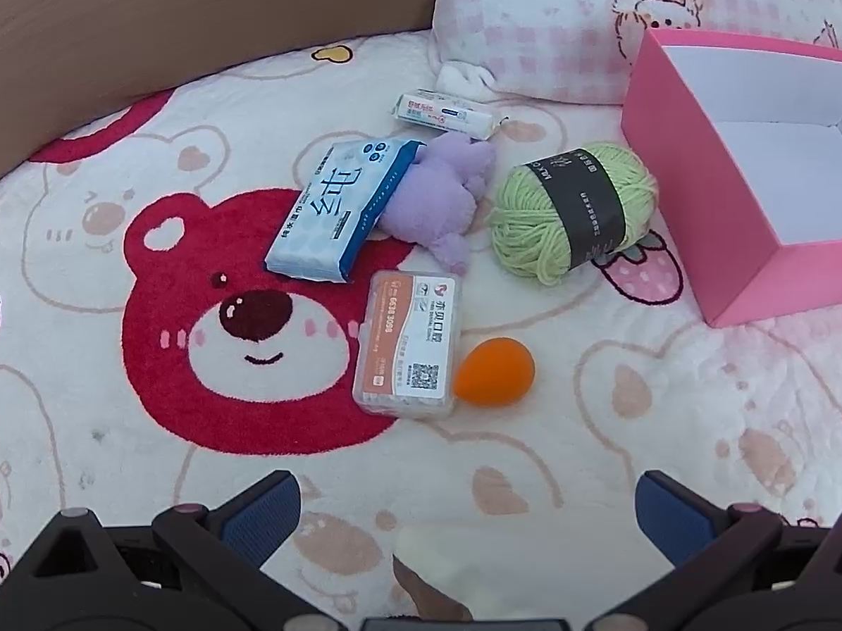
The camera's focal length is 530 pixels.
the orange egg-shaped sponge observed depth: 304 mm
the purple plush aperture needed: 57 mm
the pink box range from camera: 399 mm
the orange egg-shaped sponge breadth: 46 mm
